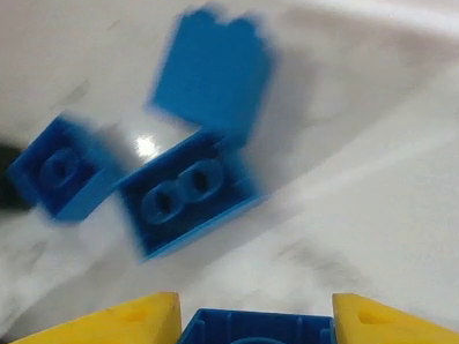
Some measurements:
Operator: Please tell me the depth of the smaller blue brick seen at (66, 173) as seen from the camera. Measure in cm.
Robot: 18 cm
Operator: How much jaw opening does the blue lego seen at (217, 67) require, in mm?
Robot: 38 mm
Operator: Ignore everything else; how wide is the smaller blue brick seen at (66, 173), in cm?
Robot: 4 cm
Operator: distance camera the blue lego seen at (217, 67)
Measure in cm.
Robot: 16 cm
